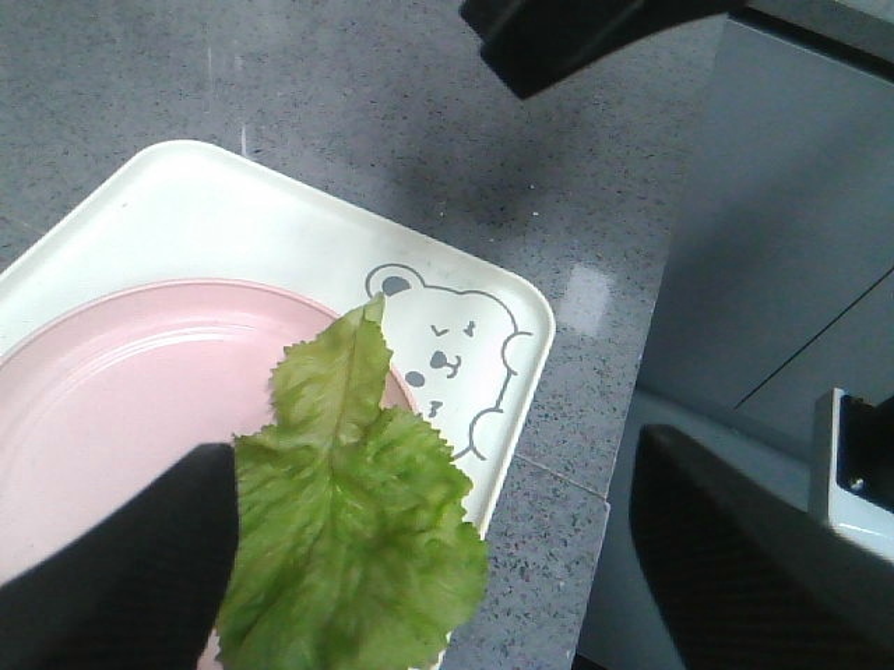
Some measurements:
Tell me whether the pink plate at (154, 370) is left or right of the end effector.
Left
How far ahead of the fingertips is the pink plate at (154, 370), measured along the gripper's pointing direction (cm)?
Around 20 cm
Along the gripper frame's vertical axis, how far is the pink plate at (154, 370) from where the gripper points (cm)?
8 cm down
